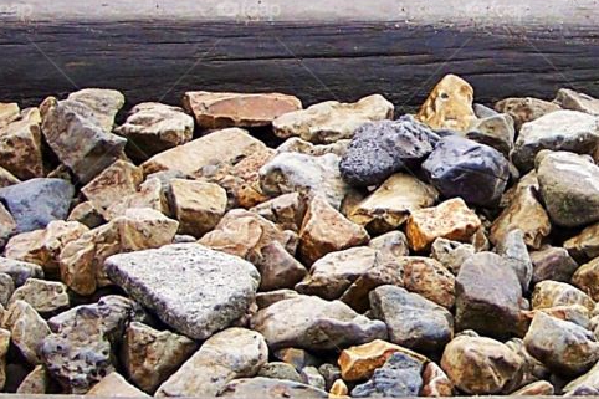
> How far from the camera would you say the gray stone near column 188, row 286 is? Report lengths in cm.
92.0 cm.
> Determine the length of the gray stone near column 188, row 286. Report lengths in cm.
6.5 cm.
